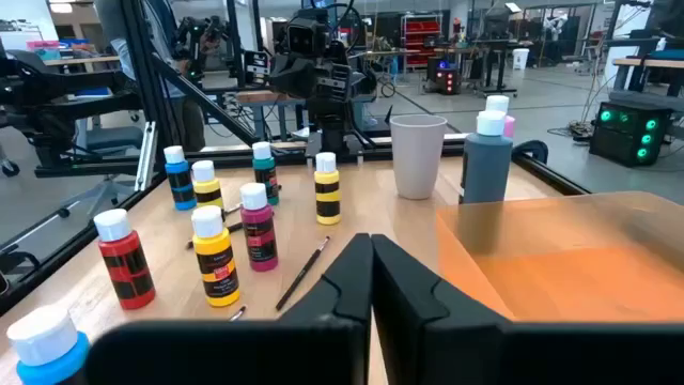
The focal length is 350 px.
Prompt: With a barrier placed midway between the cup and the white cap at pixel <41, 335>, which side of it in the image, left or right, would the arm reach to grab the white cap at pixel <41, 335>?
Response: left

Prompt: In pixel coordinates where y counts downward from the top row, which of the cup or the white cap at pixel <41, 335> has the smaller y value?
Response: the cup

Prompt: If the cup gets picked up only if it is not farther from the camera than the white cap at pixel <41, 335>, does the cup get picked up?
Response: no

Prompt: Would shifting the gripper to the right, as the camera sees it, shrink its sideways misalignment with the cup?
Response: yes

Prompt: Flicking between left and right images of a stereo camera here, which would appear to jump more: the cup or the white cap at pixel <41, 335>?
Response: the white cap

